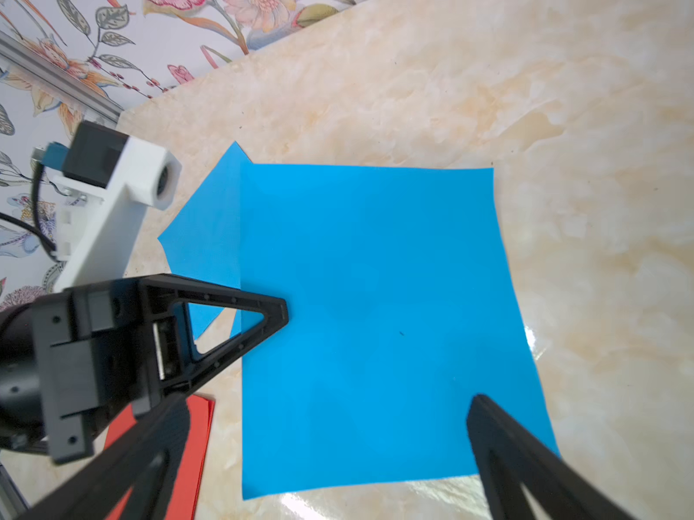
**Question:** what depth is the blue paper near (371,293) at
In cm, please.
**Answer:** 18.9 centimeters

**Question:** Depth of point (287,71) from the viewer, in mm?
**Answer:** 401 millimeters

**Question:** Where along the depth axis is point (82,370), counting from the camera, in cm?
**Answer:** 10.7 centimeters

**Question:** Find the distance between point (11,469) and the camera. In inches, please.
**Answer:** 18.7 inches

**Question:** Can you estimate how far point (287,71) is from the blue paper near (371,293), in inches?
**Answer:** 14.0 inches

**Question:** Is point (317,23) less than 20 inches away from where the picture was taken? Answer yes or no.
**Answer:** yes

